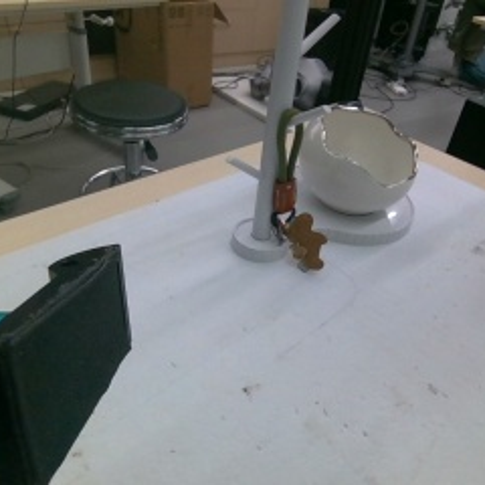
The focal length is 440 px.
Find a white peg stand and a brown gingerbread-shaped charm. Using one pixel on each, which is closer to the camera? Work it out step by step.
White peg stand: pixel (277, 108), depth ~ 36.6 cm
Brown gingerbread-shaped charm: pixel (308, 243), depth ~ 43.1 cm
Comparison: 36.6 < 43.1
Closer to the camera: white peg stand
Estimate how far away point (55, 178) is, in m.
1.698
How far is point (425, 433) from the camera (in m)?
0.309
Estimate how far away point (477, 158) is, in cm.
215.9
